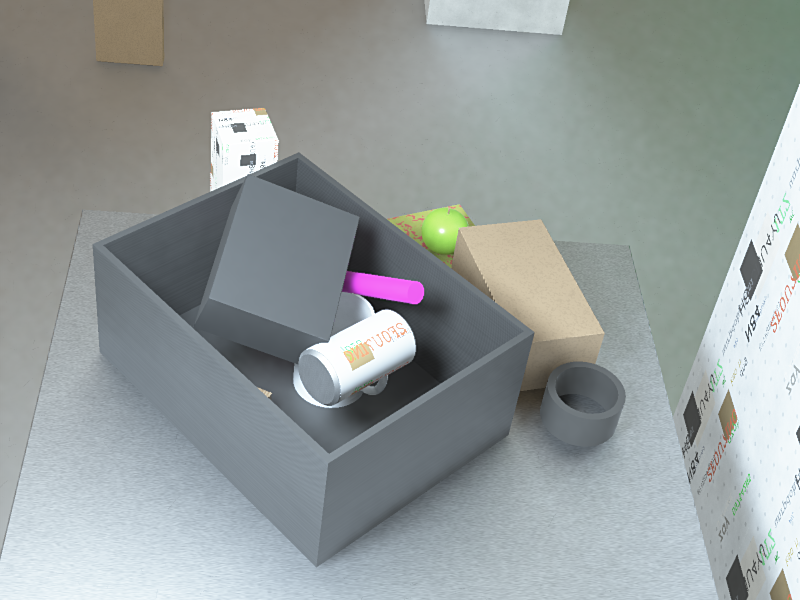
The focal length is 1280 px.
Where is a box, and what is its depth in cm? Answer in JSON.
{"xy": [278, 271], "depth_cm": 137.6}
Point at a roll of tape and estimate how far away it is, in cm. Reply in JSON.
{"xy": [577, 421], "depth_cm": 148.8}
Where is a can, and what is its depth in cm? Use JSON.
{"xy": [357, 357], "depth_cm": 135.7}
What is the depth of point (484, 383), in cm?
138.3
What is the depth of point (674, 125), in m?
3.434
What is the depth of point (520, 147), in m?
3.279
